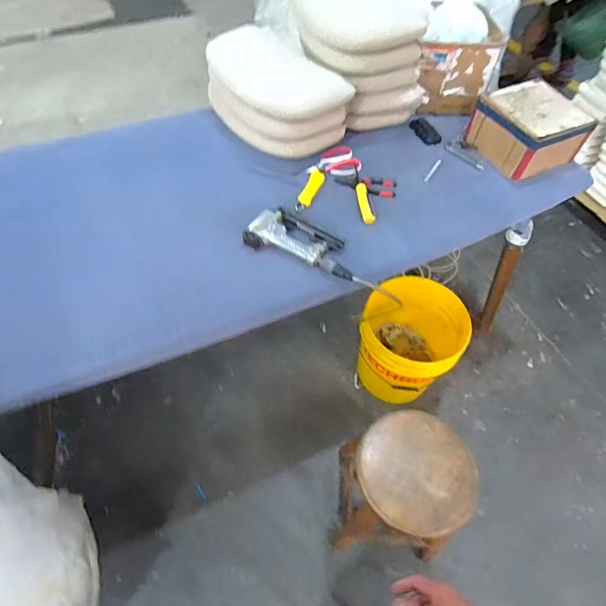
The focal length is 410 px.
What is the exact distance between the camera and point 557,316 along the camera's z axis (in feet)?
5.910

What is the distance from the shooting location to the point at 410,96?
1137mm

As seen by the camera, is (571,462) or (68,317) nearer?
(68,317)

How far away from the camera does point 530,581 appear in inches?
48.72

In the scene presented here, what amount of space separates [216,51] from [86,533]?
137.7 cm

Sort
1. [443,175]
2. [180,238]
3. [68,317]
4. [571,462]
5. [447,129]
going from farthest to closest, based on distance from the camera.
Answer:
[571,462] > [447,129] > [443,175] > [180,238] > [68,317]

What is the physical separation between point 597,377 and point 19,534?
1.892 meters

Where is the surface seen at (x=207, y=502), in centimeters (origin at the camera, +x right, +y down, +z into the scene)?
(-30.5, 63.8, 132.4)

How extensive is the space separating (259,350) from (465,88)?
1.120 meters

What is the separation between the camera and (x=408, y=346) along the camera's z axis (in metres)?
1.551

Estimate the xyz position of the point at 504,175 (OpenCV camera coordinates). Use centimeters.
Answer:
(53.8, -34.3, 111.1)

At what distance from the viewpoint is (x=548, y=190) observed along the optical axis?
112.2 centimetres

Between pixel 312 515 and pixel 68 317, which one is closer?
pixel 68 317

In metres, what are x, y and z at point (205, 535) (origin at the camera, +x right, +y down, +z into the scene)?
(-0.301, 0.715, 1.276)

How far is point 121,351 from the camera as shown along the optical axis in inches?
31.09

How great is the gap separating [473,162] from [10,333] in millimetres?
1163

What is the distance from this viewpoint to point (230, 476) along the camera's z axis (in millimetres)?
1370

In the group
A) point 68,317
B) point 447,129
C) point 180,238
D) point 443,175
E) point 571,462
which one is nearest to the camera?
point 68,317

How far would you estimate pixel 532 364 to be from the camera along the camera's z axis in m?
1.651

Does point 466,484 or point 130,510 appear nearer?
point 466,484

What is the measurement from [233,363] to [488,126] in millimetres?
1148

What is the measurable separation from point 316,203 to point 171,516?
106.6 cm

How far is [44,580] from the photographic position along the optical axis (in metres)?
0.878
